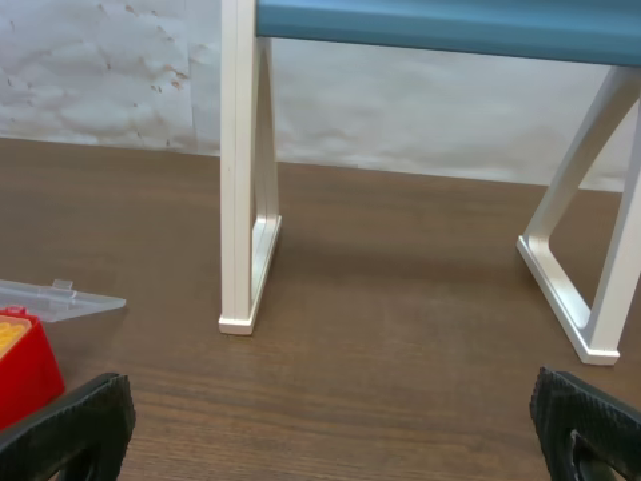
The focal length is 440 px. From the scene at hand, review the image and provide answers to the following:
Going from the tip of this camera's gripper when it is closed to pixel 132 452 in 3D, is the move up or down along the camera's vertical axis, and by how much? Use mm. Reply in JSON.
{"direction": "down", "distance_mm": 95}

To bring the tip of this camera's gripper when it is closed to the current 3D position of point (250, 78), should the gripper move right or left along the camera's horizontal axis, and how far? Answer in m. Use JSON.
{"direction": "left", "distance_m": 0.048}

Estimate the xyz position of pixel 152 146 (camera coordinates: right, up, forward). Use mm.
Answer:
(-241, 136, 639)

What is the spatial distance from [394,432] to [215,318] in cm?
16.6

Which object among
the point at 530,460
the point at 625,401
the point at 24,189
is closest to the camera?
the point at 530,460

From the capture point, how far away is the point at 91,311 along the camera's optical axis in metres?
0.36

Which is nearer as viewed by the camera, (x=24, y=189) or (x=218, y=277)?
(x=218, y=277)

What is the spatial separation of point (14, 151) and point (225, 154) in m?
0.48

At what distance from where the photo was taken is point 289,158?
0.63 metres

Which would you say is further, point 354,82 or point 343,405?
point 354,82

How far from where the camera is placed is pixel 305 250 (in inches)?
17.60

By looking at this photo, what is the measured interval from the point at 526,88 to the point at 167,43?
0.47 metres

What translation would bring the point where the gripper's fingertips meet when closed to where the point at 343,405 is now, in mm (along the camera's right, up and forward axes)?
(13, -80, 196)

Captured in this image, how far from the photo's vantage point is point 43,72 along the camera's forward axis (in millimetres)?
602

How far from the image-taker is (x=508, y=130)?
585mm

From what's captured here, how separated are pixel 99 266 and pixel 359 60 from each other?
392 millimetres

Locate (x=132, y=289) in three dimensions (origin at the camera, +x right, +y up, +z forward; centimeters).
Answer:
(-16.2, -4.2, 38.4)

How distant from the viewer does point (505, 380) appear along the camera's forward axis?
0.32 m

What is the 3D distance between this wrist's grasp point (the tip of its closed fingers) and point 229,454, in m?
0.20

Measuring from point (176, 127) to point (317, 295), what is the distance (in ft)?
1.21

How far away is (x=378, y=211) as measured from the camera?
522 mm

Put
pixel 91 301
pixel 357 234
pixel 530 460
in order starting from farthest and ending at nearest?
pixel 357 234, pixel 91 301, pixel 530 460

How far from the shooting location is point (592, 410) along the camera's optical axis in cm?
8.0

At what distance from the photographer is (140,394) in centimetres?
29.5

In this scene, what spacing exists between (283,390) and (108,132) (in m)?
0.50

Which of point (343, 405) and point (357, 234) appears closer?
point (343, 405)

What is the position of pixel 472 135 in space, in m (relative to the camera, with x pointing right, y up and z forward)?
(0.208, 0.144, 0.594)
